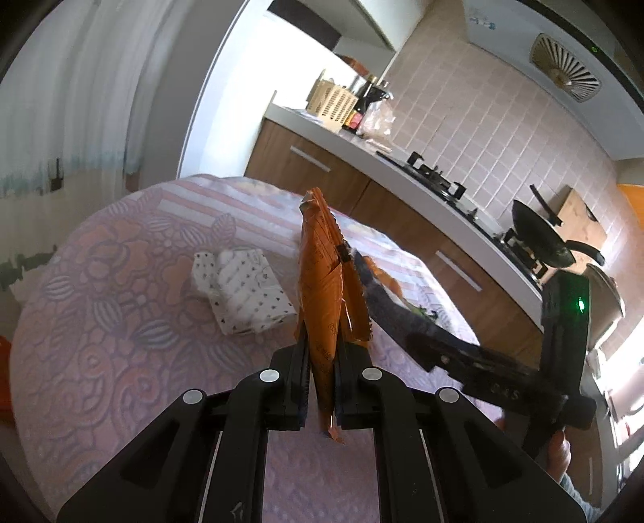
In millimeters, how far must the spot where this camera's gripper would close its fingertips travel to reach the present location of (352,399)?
60

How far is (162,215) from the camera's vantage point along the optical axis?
21.9cm

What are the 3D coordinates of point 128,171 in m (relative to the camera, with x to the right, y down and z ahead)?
(-0.727, -0.354, 0.662)

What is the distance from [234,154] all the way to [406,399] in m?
0.775

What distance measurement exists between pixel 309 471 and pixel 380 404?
11.4 centimetres

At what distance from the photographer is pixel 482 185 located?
86.7 centimetres

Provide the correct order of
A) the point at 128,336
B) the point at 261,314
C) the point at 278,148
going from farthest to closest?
the point at 278,148 → the point at 261,314 → the point at 128,336

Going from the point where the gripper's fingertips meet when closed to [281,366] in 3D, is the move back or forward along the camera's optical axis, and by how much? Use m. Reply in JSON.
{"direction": "back", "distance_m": 0.045}

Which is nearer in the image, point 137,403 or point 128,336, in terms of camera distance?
point 137,403

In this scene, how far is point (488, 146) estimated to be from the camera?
79.4 cm

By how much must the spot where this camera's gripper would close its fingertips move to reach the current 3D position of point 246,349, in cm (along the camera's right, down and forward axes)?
(-5.7, 2.8, 4.3)

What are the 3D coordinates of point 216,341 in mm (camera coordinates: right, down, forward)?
(-78, 56, 165)

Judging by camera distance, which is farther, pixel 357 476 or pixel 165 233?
pixel 165 233

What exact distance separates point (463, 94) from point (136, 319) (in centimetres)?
126.3

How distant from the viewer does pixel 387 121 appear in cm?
94.7

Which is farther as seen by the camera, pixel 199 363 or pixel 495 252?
pixel 495 252

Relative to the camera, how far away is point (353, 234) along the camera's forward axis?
39.2 cm

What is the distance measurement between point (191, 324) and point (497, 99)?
4.156 ft

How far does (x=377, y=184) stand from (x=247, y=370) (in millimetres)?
513

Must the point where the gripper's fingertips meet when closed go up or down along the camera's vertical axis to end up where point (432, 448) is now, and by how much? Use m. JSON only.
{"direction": "down", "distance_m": 0.024}

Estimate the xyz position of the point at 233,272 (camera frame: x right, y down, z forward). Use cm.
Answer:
(-8.3, 0.6, 22.0)

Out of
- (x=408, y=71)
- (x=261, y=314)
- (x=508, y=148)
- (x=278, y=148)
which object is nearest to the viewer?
(x=261, y=314)

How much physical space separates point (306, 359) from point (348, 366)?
0.052 ft

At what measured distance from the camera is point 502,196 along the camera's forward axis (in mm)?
830

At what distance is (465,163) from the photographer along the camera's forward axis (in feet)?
2.884

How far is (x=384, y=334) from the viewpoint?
0.863ft

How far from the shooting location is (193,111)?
0.456 meters
